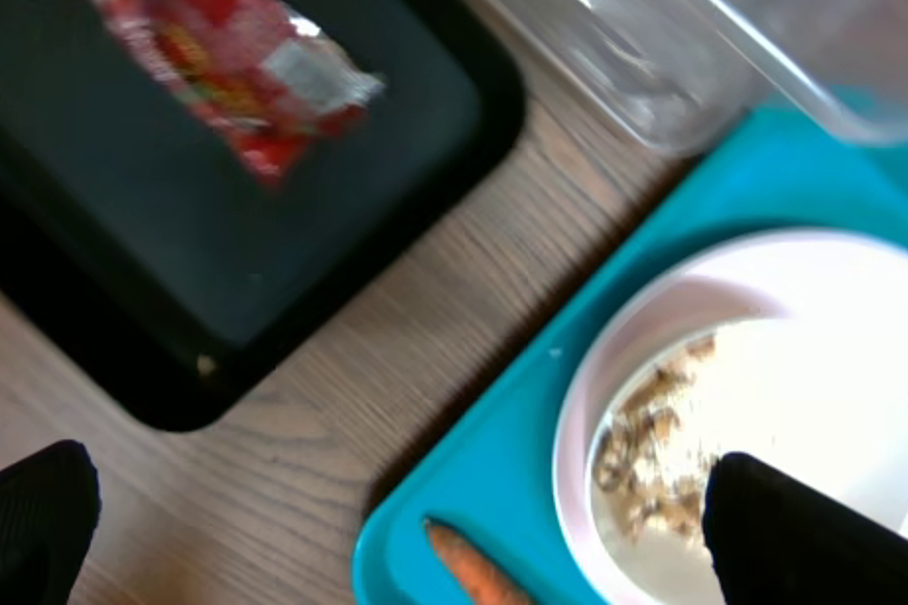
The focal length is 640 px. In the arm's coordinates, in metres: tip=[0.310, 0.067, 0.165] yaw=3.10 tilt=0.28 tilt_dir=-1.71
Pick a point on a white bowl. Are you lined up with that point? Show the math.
White bowl: at (832, 278)
Going straight down, the gripper lands at: (388, 263)
Gap right in the image ≈ 0.175 m
Gap up in the image ≈ -0.002 m
Image right, in the arm's axes = (cos(yaw), sin(yaw)) = (cos(3.10), sin(3.10)) = (-0.999, 0.042)
Image up, in the arm's axes = (-sin(yaw), cos(yaw)) = (-0.042, -0.999)
Move = gap right × image right + gap up × image up = 0.175 × (-0.999, 0.042) + (-0.002) × (-0.042, -0.999) = (-0.175, 0.009) m
New position = tip + move = (0.310, 0.067) + (-0.175, 0.009) = (0.135, 0.076) m
Length of the move = √((-0.175)² + 0.009²) = 0.175 m
Lined up (within 0.02 m)? 0.175 ≥ 0.02, so no
